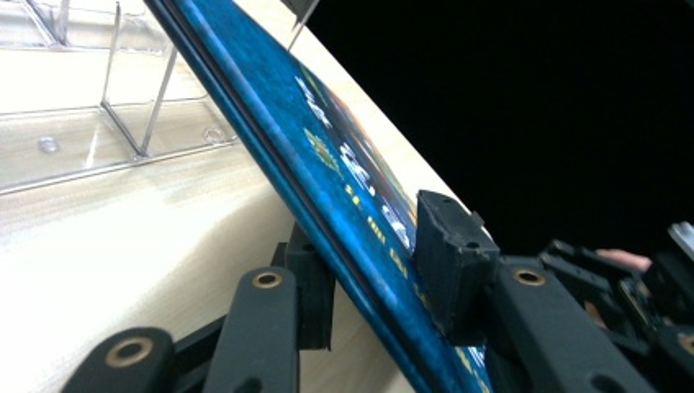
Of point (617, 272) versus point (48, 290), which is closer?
point (48, 290)

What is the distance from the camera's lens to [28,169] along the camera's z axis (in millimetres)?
188

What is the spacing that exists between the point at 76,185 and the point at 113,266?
5.3cm

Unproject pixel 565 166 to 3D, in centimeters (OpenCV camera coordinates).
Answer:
(56.8, -8.0, 91.9)

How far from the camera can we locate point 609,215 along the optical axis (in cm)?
91.1

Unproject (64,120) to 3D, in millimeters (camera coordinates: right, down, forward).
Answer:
(-172, -47, 214)

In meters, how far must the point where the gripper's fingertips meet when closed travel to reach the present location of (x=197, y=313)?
0.139

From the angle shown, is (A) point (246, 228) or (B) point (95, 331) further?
(A) point (246, 228)

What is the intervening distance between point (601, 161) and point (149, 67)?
99.2 centimetres

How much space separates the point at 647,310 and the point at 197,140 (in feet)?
1.110

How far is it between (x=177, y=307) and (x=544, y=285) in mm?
187

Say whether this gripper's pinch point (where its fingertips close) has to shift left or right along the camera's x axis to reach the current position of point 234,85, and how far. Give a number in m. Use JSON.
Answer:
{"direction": "left", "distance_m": 0.034}

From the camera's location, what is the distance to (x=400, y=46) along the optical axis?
3.283ft

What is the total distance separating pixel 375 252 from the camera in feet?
0.268

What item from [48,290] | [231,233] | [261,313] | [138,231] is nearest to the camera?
[261,313]

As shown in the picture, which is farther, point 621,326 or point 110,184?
point 621,326

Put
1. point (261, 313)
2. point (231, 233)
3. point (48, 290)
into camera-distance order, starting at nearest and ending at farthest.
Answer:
point (261, 313), point (48, 290), point (231, 233)

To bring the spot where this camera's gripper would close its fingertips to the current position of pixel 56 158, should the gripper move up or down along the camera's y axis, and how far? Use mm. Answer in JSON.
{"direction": "up", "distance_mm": 29}

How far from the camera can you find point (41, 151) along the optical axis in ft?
0.644

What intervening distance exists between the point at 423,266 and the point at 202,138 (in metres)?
0.227

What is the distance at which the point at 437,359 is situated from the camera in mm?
75

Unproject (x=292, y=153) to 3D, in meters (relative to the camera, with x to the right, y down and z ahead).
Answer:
(-0.012, -0.009, 0.076)

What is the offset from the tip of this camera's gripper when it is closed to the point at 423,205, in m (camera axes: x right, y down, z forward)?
(0.012, -0.005, -0.013)

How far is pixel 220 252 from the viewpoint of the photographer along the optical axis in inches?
8.93

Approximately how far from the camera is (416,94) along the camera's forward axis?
3.386ft

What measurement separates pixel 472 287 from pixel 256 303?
4.5 centimetres

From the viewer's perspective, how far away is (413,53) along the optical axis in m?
0.991
